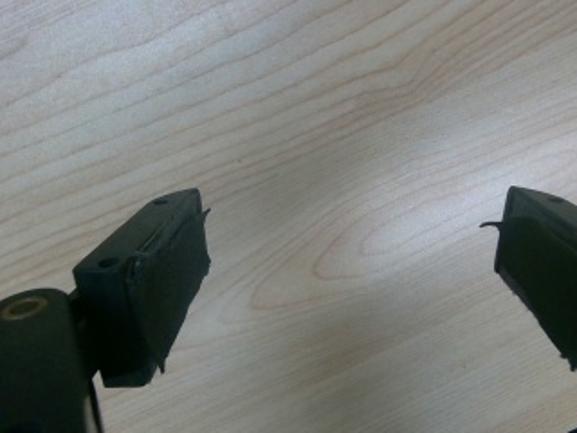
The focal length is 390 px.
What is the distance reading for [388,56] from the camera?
153 mm

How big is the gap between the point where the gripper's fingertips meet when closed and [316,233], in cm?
5.5

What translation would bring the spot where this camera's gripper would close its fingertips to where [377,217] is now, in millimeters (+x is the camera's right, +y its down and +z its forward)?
(18, -2, 53)

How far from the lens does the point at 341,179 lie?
161 mm

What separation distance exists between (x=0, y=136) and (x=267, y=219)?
0.348 ft

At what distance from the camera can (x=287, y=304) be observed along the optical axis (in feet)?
0.556

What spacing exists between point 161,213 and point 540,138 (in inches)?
6.08

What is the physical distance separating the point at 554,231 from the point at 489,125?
9.3 centimetres

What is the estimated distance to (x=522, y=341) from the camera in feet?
0.565

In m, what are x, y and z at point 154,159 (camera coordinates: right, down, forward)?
(-0.053, -0.023, 0.160)

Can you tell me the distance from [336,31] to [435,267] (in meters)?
0.106

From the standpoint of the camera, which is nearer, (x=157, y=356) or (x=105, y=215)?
(x=157, y=356)

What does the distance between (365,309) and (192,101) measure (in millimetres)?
112

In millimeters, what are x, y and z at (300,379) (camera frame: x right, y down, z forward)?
(6, 73, 175)

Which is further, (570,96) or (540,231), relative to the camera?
(570,96)

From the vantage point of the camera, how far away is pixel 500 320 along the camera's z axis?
0.170 meters

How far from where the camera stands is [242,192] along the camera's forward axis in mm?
162

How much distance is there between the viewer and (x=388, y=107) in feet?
0.512

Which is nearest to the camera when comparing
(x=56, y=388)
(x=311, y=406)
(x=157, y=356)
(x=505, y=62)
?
(x=56, y=388)

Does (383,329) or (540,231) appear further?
(383,329)

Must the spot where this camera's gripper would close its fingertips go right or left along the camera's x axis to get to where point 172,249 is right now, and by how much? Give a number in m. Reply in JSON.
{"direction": "left", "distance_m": 0.045}

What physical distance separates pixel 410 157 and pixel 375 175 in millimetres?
16

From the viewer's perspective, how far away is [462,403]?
0.177 metres

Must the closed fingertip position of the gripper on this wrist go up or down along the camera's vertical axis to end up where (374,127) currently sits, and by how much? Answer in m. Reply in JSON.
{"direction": "up", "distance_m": 0.038}

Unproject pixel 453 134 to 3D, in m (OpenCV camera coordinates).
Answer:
(0.069, -0.034, 0.158)

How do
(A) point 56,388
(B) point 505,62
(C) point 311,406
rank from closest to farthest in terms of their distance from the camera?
(A) point 56,388, (B) point 505,62, (C) point 311,406

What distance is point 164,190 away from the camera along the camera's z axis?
16.2 cm
